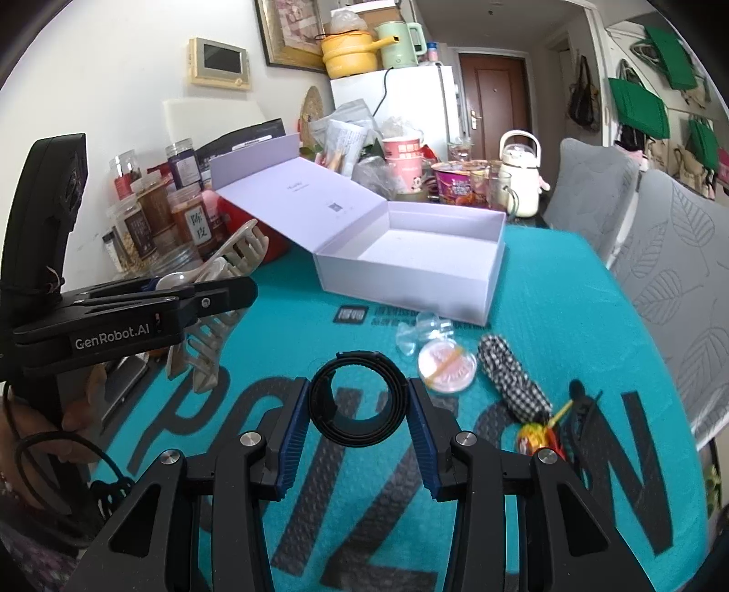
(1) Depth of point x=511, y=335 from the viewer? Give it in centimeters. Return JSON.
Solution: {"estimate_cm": 26.7}
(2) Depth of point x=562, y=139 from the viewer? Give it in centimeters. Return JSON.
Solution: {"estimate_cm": 198.6}
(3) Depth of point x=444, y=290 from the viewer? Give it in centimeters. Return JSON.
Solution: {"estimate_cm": 28.9}
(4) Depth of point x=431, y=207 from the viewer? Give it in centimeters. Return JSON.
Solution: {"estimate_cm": 45.8}
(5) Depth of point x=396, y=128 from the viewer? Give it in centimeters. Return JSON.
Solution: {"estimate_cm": 72.7}
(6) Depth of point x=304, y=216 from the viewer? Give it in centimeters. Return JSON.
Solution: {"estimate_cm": 39.8}
